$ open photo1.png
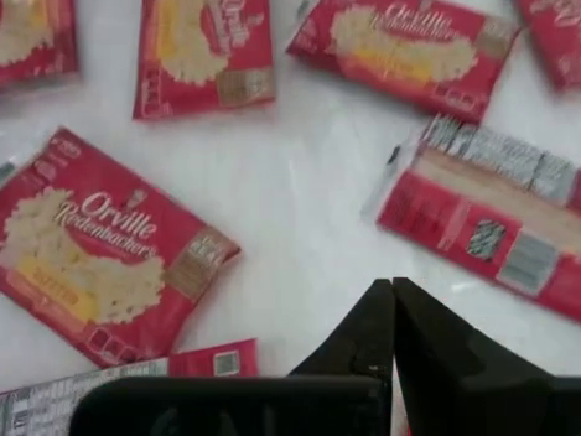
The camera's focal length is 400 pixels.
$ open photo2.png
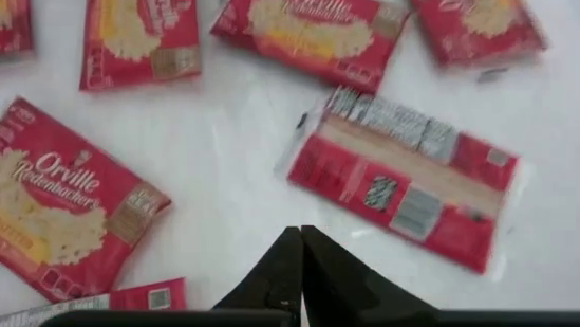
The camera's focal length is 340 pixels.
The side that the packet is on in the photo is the left.
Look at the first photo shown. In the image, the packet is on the left.
